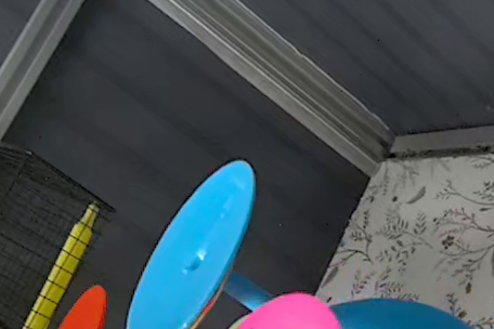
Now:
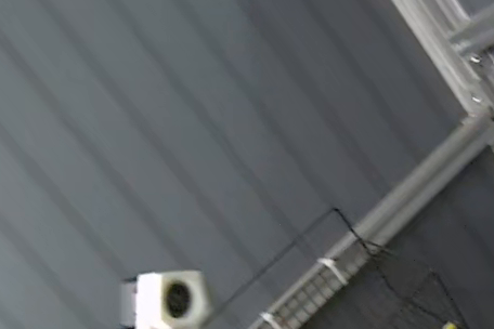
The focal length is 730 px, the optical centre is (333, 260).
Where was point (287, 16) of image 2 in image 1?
out of view
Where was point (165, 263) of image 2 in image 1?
out of view
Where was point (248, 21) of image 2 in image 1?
out of view
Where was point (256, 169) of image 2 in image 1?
out of view
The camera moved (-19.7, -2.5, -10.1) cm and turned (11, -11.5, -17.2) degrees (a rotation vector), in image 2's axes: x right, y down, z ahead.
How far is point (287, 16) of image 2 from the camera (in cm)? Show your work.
Match in image 1: out of view, so can't triangulate
Estimated depth ≈ 83.3 cm
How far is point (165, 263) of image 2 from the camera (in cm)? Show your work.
Match in image 1: out of view, so can't triangulate
Estimated depth ≈ 79.6 cm
